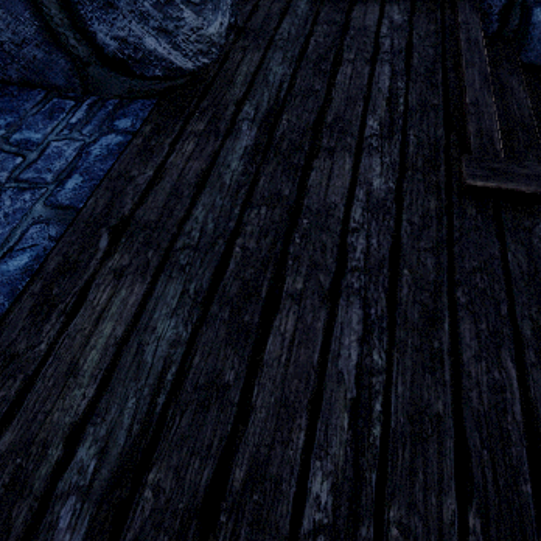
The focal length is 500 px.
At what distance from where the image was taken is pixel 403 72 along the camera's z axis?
93.8 inches

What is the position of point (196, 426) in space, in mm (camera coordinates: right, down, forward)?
(-172, 385, 1358)

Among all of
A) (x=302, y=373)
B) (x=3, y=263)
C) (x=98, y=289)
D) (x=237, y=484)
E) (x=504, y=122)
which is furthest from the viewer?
(x=504, y=122)

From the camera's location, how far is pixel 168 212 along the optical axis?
1844mm

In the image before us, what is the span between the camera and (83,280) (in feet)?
5.49

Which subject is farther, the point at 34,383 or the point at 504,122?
the point at 504,122

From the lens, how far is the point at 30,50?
2.23 meters

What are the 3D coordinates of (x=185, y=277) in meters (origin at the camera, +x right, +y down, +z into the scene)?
(-0.25, 0.01, 1.66)

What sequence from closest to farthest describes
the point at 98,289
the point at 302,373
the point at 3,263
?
1. the point at 302,373
2. the point at 98,289
3. the point at 3,263

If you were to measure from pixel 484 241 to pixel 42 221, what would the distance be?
1550mm

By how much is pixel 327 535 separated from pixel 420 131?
5.23 ft

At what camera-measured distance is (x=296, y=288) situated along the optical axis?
1601 millimetres

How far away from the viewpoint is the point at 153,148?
2.08 metres

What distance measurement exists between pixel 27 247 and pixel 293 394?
1033 millimetres

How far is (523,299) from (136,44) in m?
1.80

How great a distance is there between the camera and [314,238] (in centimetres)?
173

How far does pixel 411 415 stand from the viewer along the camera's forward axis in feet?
4.34

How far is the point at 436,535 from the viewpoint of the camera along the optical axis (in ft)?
3.79

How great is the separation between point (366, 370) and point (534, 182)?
1015 millimetres

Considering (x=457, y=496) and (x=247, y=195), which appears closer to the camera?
(x=457, y=496)

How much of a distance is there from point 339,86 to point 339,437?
1.67 metres

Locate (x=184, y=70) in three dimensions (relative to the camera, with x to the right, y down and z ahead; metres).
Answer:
(-0.36, -0.87, 2.14)

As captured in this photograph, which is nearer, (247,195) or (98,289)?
(98,289)
